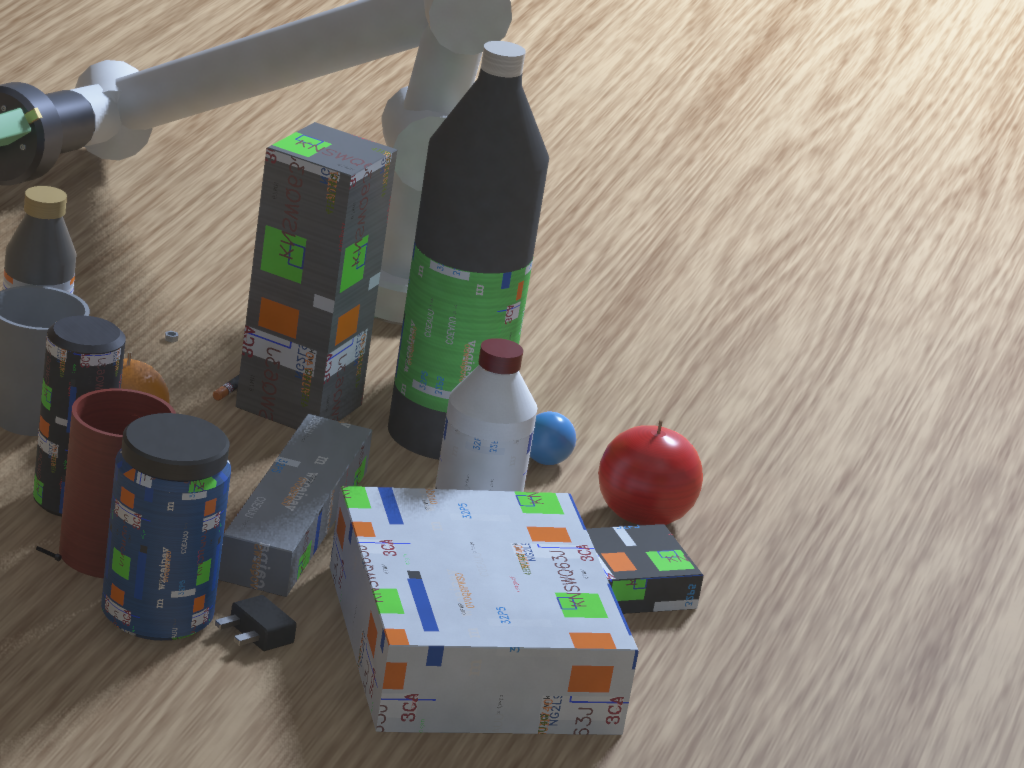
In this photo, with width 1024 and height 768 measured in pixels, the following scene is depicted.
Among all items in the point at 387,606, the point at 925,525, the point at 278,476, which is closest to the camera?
the point at 387,606

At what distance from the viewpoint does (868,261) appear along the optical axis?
2.716 metres

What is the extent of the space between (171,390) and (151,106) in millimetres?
375

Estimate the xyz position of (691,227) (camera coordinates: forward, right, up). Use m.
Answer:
(2.726, 0.161, 0.140)

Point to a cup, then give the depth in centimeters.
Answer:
(28, 350), 216.0 centimeters

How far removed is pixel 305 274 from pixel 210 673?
0.376 meters

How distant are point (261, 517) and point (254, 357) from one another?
223 mm

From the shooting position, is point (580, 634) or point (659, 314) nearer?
point (580, 634)

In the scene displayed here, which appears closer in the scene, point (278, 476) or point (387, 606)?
point (387, 606)

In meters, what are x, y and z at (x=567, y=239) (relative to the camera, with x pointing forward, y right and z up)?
(2.661, 0.049, 0.126)

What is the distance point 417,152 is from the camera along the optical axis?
2.393 m

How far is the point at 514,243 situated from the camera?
2191mm

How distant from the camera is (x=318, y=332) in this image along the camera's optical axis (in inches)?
87.73

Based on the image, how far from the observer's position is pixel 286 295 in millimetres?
2230

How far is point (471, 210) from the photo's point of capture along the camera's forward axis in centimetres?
217.1

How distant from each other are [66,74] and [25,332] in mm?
731

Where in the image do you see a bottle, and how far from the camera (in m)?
[469, 245], 2.182 m

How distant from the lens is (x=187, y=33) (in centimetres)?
297.7

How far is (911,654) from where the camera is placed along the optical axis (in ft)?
6.907
